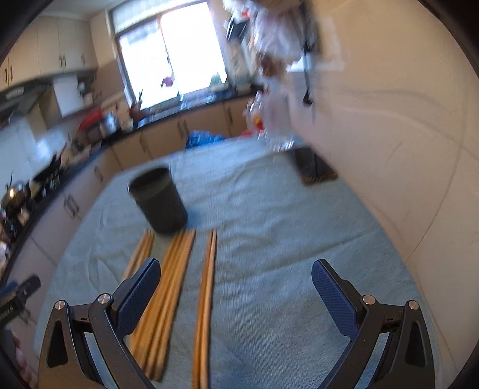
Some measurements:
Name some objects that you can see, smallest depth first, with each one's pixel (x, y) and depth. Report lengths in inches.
wooden chopstick: [139, 333], 6.7 in
wooden chopstick: [171, 305], 7.9 in
dark gray cup: [154, 191], 10.1 in
wooden chopstick: [128, 272], 10.1 in
blue plastic bag: [197, 138], 37.1 in

